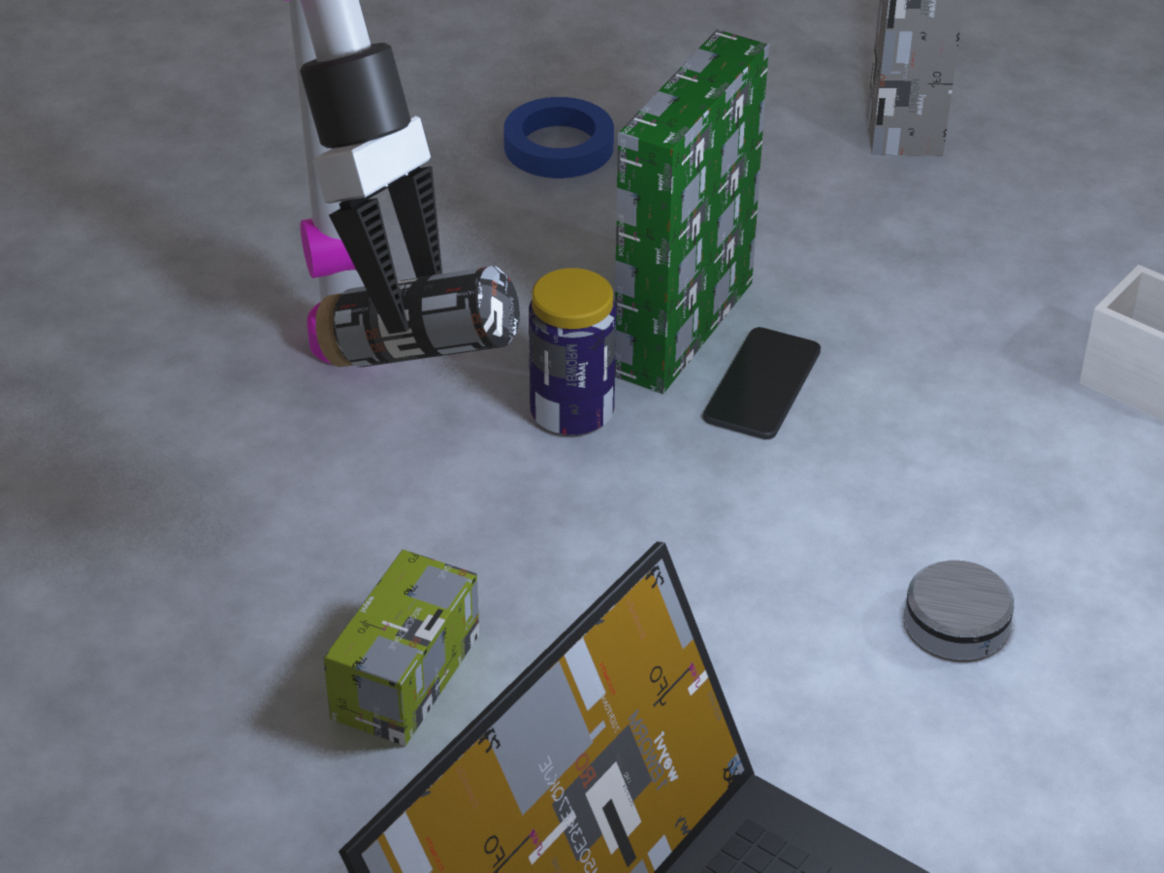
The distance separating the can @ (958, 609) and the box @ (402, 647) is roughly 0.44 m.
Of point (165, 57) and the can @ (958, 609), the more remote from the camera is point (165, 57).
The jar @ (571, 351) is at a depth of 1.89 m.
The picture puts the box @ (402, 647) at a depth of 1.68 m.
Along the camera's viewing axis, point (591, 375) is 1.92 m out.
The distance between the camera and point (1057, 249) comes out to 2.17 m.
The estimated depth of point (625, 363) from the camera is 2.01 m.
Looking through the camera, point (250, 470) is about 1.93 m away.
